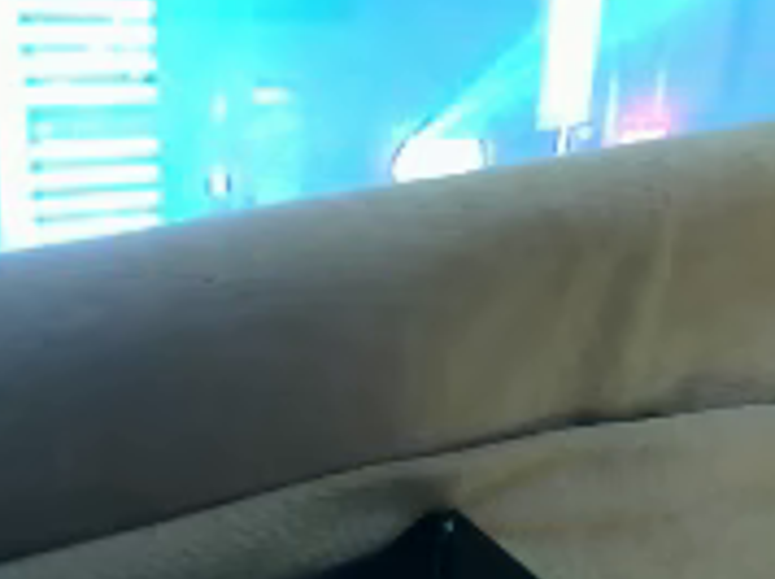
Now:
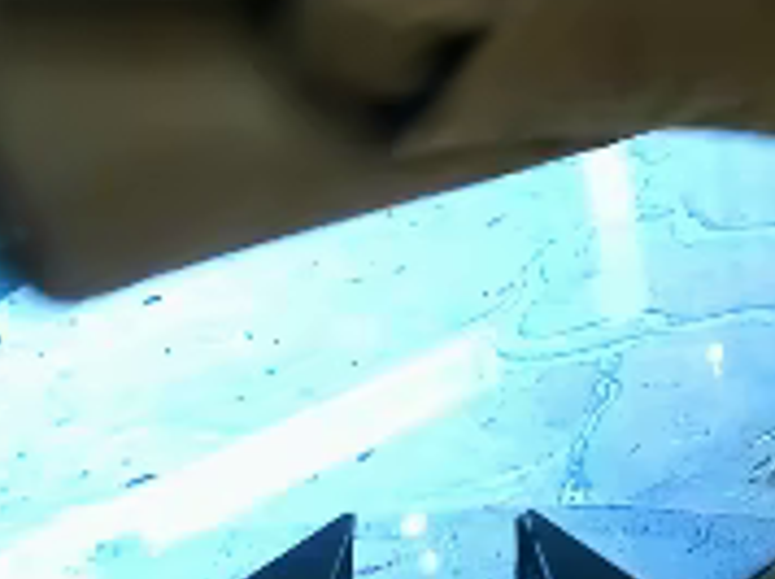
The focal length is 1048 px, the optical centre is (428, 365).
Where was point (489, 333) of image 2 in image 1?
out of view
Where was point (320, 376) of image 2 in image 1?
out of view
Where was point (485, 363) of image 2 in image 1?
out of view
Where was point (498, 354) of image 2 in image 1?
out of view
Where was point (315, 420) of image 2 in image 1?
out of view
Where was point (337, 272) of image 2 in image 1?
out of view
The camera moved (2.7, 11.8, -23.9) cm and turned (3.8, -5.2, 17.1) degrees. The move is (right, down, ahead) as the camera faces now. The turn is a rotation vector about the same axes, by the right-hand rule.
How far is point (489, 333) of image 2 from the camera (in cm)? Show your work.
Same point in image 1: out of view, so can't triangulate
Estimated depth ≈ 42.8 cm
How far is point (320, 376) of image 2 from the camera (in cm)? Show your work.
Same point in image 1: out of view, so can't triangulate
Estimated depth ≈ 38.6 cm
